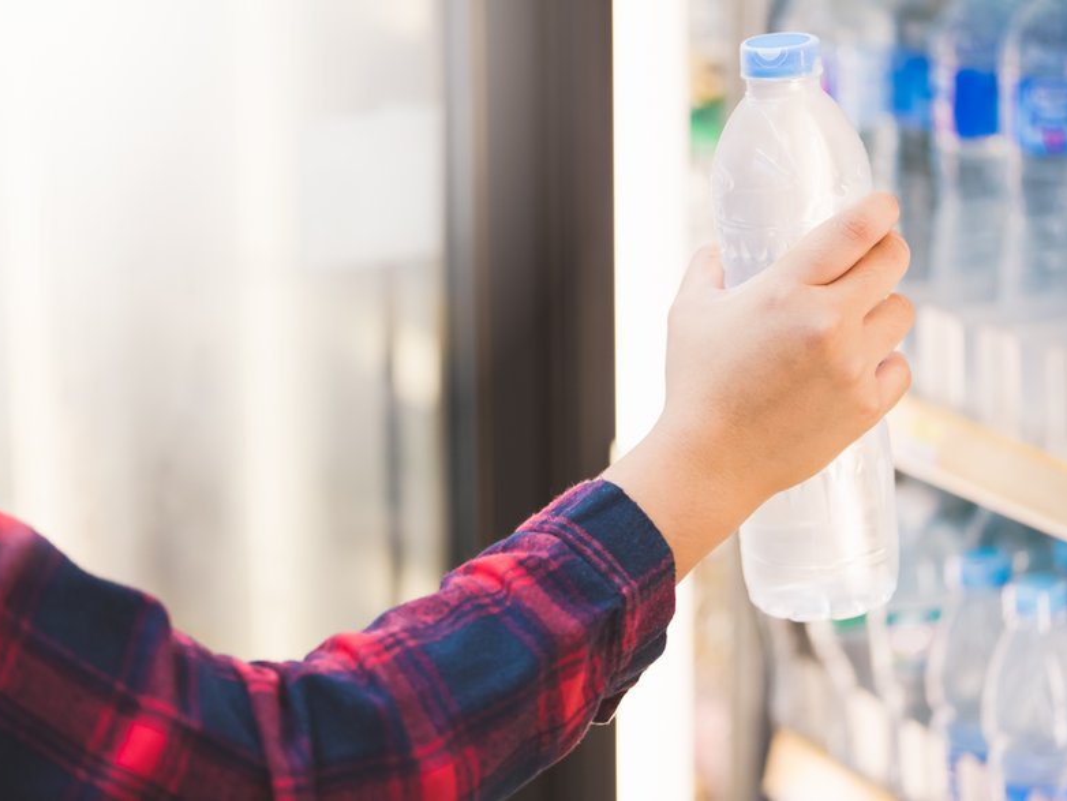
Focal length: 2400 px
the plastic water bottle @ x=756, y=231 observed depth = 94.1 centimetres
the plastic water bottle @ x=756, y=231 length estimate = 22.8 centimetres
